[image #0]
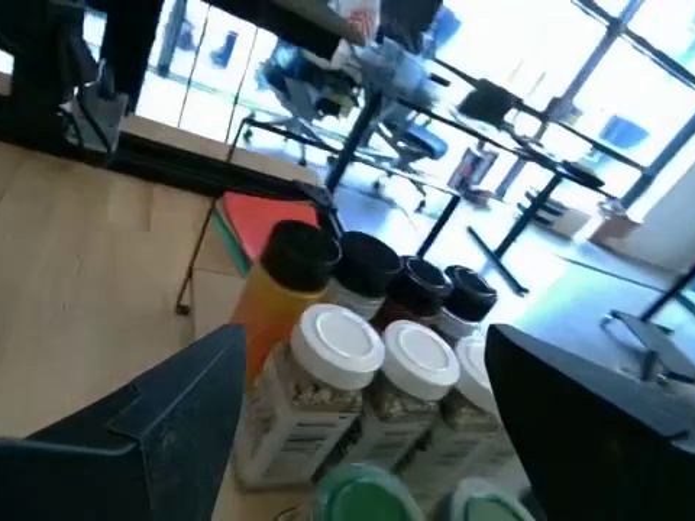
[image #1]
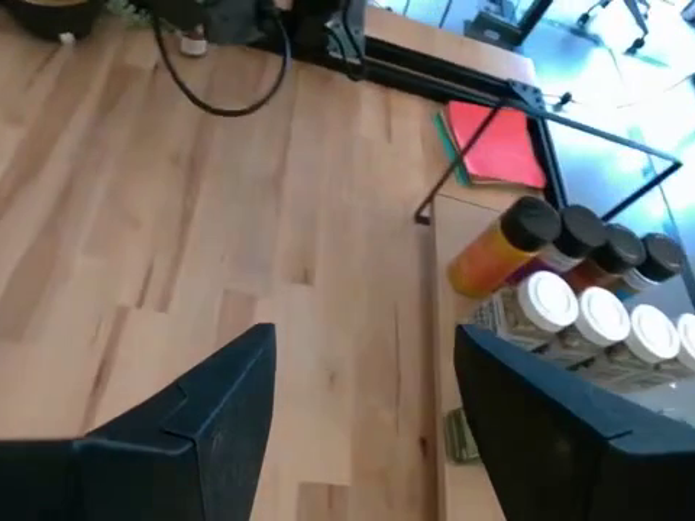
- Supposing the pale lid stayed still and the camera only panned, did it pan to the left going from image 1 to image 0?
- No
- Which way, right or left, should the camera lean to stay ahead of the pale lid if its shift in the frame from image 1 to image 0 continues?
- Left
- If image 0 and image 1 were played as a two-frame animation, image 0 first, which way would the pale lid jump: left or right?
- Right
